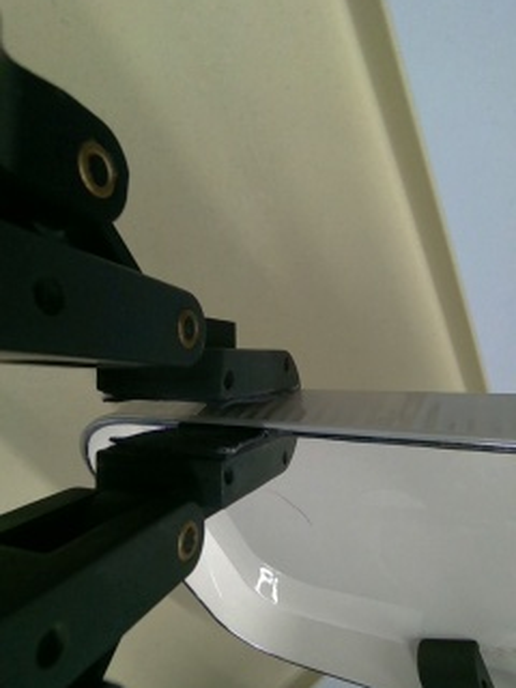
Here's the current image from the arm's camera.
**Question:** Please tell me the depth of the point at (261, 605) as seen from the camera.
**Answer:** approximately 19.4 centimeters

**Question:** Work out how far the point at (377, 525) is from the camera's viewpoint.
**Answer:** approximately 14.7 centimeters

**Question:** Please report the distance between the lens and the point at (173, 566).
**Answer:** approximately 6.9 centimeters

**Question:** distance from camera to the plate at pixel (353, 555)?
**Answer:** approximately 16.3 centimeters

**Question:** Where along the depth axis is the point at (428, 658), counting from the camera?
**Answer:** approximately 15.8 centimeters

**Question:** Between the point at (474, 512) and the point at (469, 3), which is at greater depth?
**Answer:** the point at (469, 3)

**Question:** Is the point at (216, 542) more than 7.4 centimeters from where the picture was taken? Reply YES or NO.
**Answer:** YES

